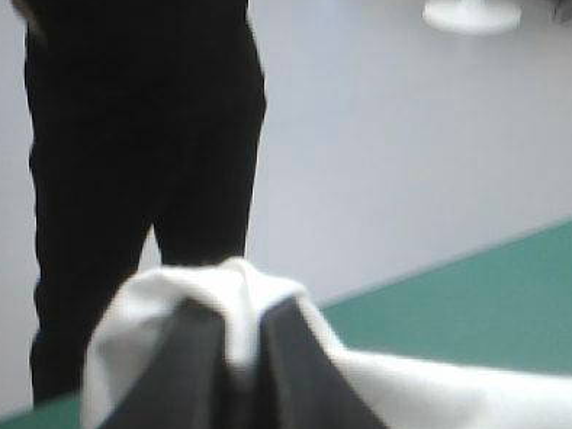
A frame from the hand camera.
<question>What's the as-the-crow-flies distance from pixel (455, 191) to pixel (360, 172)?
A: 1.8 feet
B: 1.1 feet</question>
<answer>B: 1.1 feet</answer>
<question>How much farther away does pixel (360, 172) sit than pixel (132, 162)?
A: 5.0 feet
B: 2.5 feet</question>
<answer>A: 5.0 feet</answer>
<question>Are the camera and pixel (455, 191) separated by more than 12 feet?
A: No
B: Yes</question>
<answer>A: No</answer>
<question>i need the depth for pixel (546, 133)
A: 18.8 feet
B: 9.0 feet
C: 4.3 feet</question>
<answer>B: 9.0 feet</answer>
<question>What distance separates pixel (198, 15) from the camera?
A: 6.0 feet
B: 4.2 feet
C: 2.9 feet
D: 8.7 feet</question>
<answer>C: 2.9 feet</answer>
<question>How far is pixel (434, 165) from pixel (198, 15)?
A: 5.9 feet
B: 8.3 feet</question>
<answer>A: 5.9 feet</answer>
<question>How far away from the viewer does pixel (434, 165) sit?
A: 4.3 feet
B: 16.4 feet
C: 8.4 feet
D: 2.2 feet</question>
<answer>C: 8.4 feet</answer>
